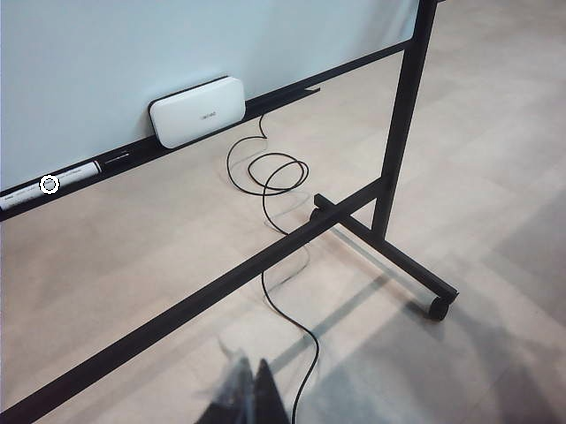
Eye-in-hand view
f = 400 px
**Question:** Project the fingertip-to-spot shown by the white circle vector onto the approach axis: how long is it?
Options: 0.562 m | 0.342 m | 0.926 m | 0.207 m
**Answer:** 0.342 m

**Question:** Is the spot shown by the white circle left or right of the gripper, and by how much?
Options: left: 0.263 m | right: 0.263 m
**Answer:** left: 0.263 m

